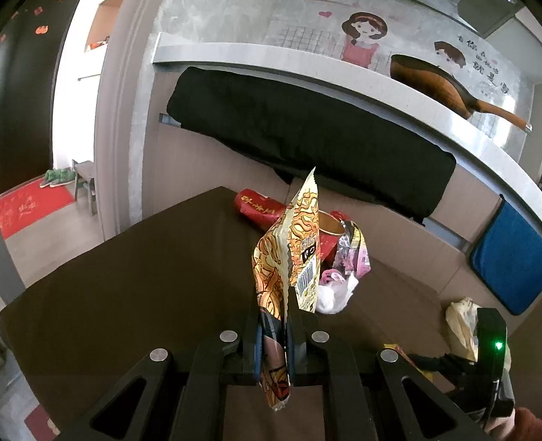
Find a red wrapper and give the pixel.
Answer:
[257,207]

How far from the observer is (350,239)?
332 millimetres

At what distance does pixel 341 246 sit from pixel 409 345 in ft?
0.64

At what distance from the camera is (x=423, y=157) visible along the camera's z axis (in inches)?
13.14

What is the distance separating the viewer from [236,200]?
1.329 feet

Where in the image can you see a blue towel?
(514, 264)

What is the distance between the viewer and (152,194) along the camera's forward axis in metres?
0.67

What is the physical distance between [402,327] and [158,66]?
0.85m

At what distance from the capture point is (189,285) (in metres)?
0.25

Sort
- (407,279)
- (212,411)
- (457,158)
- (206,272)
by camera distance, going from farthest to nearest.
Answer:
1. (407,279)
2. (457,158)
3. (206,272)
4. (212,411)

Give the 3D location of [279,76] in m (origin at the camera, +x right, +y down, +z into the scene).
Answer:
(0.018, -0.297, 0.399)

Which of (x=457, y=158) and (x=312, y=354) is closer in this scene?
(x=312, y=354)

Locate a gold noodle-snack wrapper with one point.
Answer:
(294, 242)

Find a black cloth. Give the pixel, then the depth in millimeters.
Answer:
[308,132], 395 millimeters

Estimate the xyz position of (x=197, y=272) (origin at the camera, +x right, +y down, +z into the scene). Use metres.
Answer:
(-0.095, 0.066, 0.277)

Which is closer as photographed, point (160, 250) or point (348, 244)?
point (160, 250)

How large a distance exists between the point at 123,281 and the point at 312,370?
0.818 ft

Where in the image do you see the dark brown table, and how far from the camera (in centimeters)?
(125,278), 22.4 centimeters

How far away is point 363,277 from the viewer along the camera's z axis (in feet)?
1.24

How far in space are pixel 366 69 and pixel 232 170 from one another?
0.36 metres

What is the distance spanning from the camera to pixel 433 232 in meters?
0.39

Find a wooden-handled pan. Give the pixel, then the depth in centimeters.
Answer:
(437,84), 37.6 centimeters

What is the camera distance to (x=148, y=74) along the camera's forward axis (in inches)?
18.94
